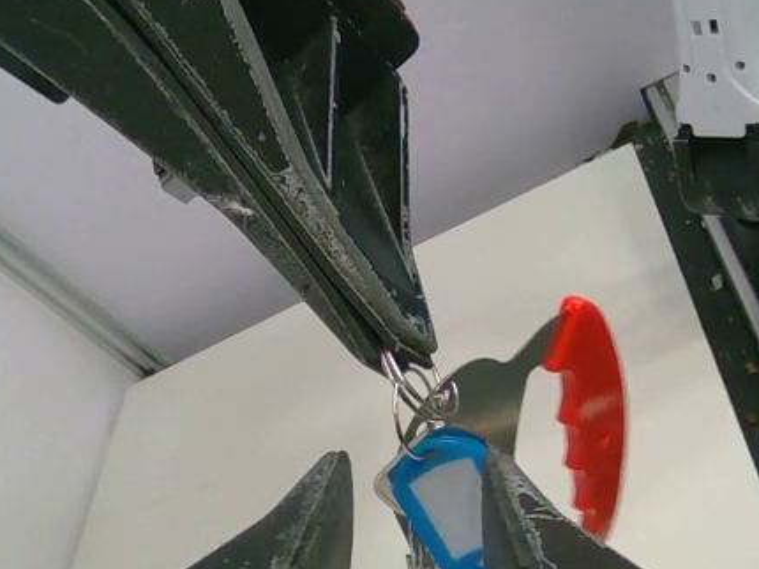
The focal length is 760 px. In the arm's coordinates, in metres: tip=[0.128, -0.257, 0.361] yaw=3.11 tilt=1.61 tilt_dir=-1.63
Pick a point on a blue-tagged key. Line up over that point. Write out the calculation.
Blue-tagged key: pixel (445, 508)
Going straight down, the gripper lands at: (416, 467)
Gap right in the picture ≈ 0.001 m
Gap up in the picture ≈ -0.004 m
Picture right, in the arm's axes = (cos(yaw), sin(yaw)) = (cos(3.11), sin(3.11)) = (-1.000, 0.032)
Picture up, in the arm's axes = (-sin(yaw), cos(yaw)) = (-0.032, -1.000)
Move = gap right × picture right + gap up × picture up = 0.001 × (-1.000, 0.032) + (-0.004) × (-0.032, -1.000) = (-0.001, 0.004) m
Goal = tip + move = (0.128, -0.257) + (-0.001, 0.004) = (0.127, -0.253) m
Length of the move = √((-0.001)² + 0.004²) = 0.004 m
Lined up before moving (within 0.02 m)? 0.004 < 0.02, so yes
